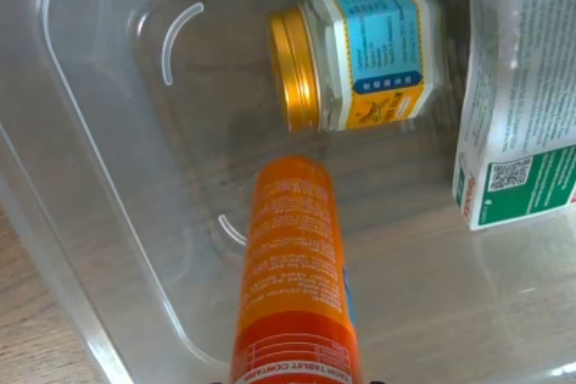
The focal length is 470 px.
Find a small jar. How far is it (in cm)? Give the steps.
Pixel: (359, 69)
Opposite edges: (273, 66), (441, 45)
Size in the image = √((441 - 273)² + (66 - 45)²) = 169 px
Physical size ≈ 5.1 cm
Distance = focal length × physical size / size in the image = 470 × 5.1 / 169 = 14.2 cm
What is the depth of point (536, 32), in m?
0.121
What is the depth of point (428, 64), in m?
0.138
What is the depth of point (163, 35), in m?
0.172
